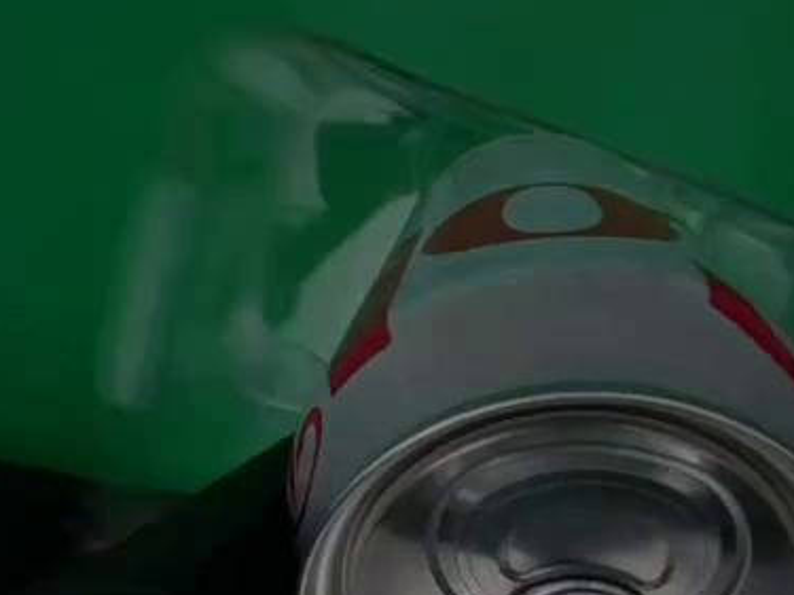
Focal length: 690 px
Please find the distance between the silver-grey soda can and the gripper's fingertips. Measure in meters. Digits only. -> 0.035
